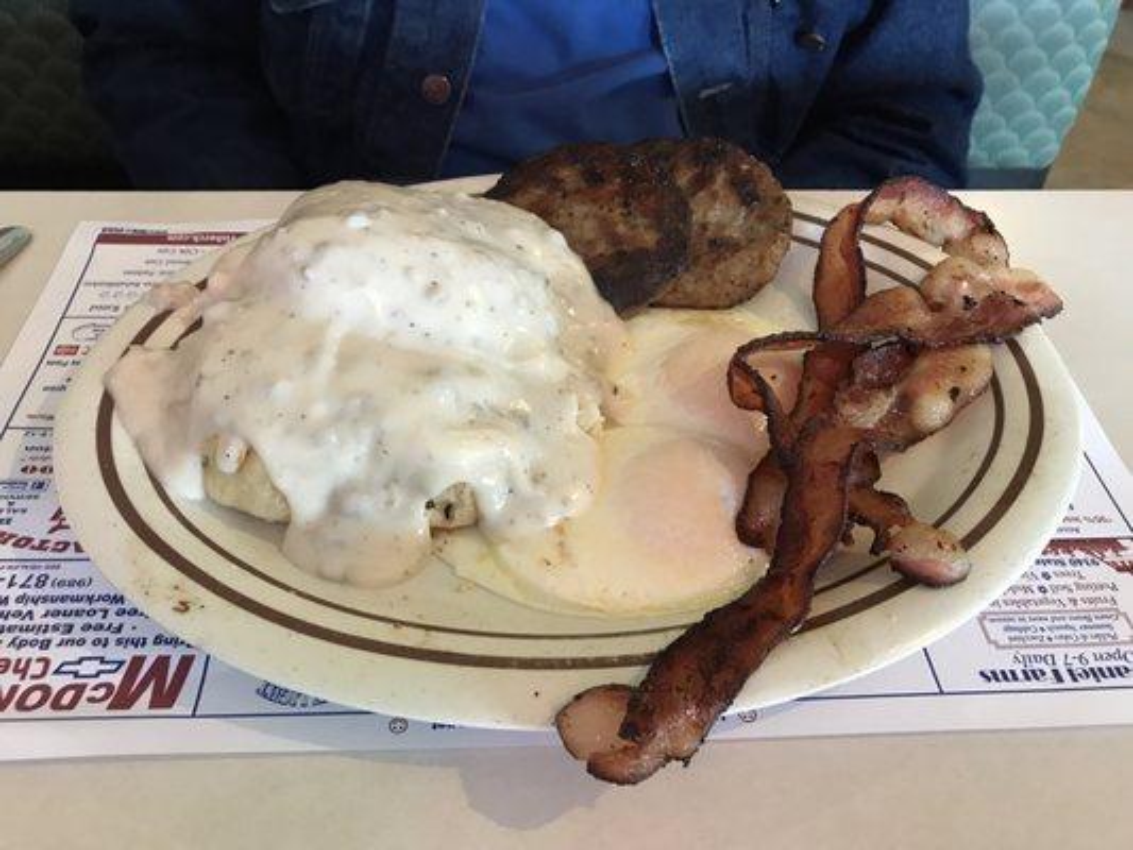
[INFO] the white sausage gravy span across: 6.2 inches.
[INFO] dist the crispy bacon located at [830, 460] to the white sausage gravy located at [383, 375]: 5.3 inches.
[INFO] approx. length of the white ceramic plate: 10.3 inches.
